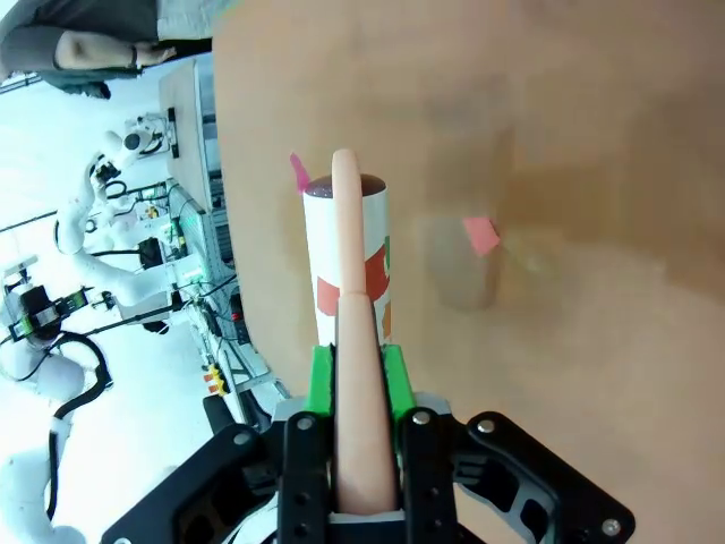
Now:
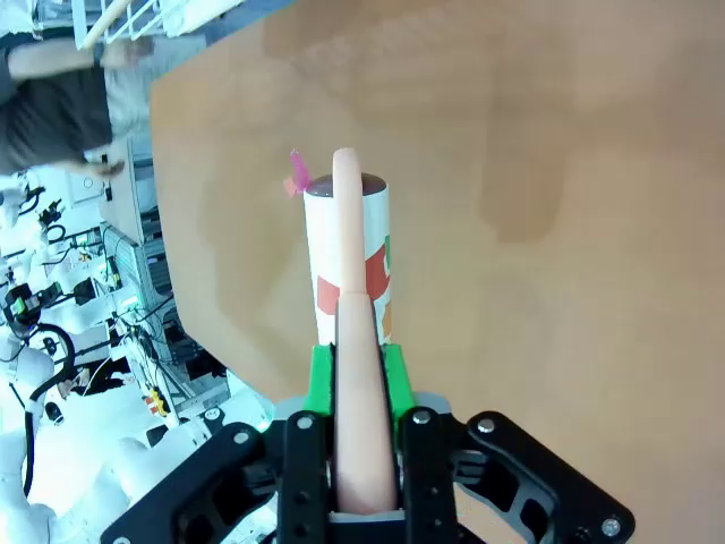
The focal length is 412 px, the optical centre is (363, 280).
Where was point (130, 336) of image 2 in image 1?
[194, 304]
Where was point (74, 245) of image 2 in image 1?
[139, 198]
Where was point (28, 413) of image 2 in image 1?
[53, 432]
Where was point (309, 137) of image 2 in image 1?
[526, 136]
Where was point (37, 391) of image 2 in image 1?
[64, 408]
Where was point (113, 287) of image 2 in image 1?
[178, 249]
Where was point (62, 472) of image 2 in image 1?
[112, 431]
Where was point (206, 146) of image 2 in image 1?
[290, 114]
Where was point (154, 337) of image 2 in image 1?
[219, 313]
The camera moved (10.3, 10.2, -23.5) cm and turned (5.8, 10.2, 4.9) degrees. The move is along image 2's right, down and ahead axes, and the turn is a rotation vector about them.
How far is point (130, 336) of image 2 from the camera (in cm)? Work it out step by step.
In image 1: (194, 304)
Lens distortion: too large to triangulate
Estimated depth ≈ 209.5 cm
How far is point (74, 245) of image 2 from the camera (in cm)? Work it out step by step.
In image 1: (139, 198)
Lens distortion: too large to triangulate
Estimated depth ≈ 261.8 cm
